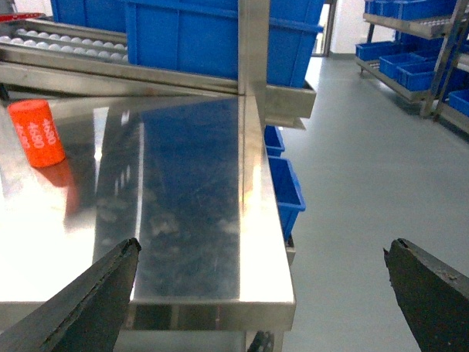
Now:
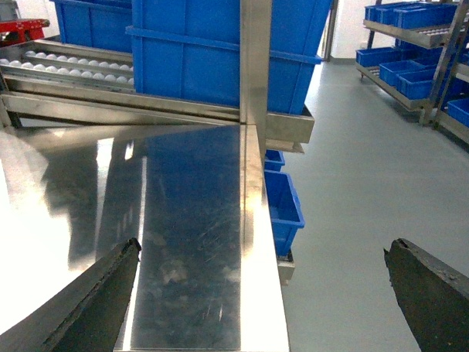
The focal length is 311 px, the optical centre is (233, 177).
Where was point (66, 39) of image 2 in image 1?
[59, 18]
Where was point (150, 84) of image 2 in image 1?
[144, 55]
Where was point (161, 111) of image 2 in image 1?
[156, 83]
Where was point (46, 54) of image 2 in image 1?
[38, 32]
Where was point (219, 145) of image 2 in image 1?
[217, 113]
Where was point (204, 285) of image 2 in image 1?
[198, 237]
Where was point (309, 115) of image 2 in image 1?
[310, 89]
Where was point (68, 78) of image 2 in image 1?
[60, 53]
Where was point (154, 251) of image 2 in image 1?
[144, 206]
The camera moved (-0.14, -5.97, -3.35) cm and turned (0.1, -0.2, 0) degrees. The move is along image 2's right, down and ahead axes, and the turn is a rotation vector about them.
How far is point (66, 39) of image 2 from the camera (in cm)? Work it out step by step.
Same point in image 1: (59, 18)
Lens distortion: small
With the camera's turn undone = (59, 18) rotated by (-0.1, 0.2, 0) degrees = (61, 19)
Disparity in y = 19 - 39 = -20 px
Pixels from centre = 19 - 177 = -158 px
Depth = (focal length * move down - pixels from centre * move ahead) / disparity = (311 * (-5.97) - (-158) * (-3.35)) / (-20) = (-1856.67 - 529.3) / (-20) = -2385.97 / (-20) = 119.3 cm
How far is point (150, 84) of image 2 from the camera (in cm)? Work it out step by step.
Same point in image 1: (144, 55)
Lens distortion: small
With the camera's turn undone = (144, 55) rotated by (-0.1, 0.2, 0) degrees = (145, 56)
Disparity in y = 56 - 84 = -28 px
Pixels from centre = 56 - 177 = -121 px
Depth = (focal length * move down - pixels from centre * move ahead) / disparity = (311 * (-5.97) - (-121) * (-3.35)) / (-28) = (-1856.67 - 405.35) / (-28) = -2262.02 / (-28) = 80.8 cm
